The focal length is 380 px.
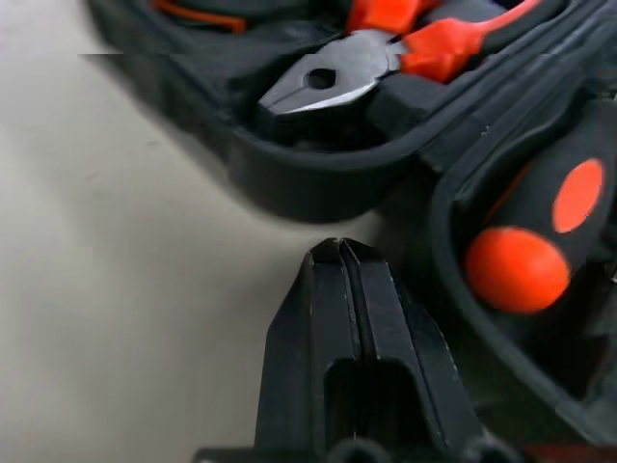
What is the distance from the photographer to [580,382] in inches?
3.04

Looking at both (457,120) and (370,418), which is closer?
(370,418)

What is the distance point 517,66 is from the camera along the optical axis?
0.113 m

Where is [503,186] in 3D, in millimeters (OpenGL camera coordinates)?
(51, 12, -99)

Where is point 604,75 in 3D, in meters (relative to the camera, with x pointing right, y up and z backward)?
(0.102, 0.054, -0.129)

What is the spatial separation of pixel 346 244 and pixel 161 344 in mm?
47

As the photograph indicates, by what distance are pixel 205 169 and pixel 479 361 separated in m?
0.083

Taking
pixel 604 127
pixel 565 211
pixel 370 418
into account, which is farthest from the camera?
pixel 604 127

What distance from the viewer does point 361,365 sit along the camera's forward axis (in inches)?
2.31

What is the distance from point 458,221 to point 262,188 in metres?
0.046

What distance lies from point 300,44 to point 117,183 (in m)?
0.064

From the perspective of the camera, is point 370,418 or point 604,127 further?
point 604,127

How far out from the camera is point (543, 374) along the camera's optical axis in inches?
2.49

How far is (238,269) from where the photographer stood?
0.094 metres

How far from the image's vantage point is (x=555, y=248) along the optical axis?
0.265ft

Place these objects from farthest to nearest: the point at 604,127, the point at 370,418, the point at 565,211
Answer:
the point at 604,127 > the point at 565,211 > the point at 370,418

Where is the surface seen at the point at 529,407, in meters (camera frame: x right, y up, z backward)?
(0.037, -0.029, -0.063)

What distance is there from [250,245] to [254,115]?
3.3 cm

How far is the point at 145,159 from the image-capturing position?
0.352 feet

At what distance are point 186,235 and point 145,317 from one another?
0.077 feet

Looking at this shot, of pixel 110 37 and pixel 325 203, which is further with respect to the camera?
pixel 110 37

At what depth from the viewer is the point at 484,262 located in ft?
0.274

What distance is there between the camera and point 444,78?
0.362 ft
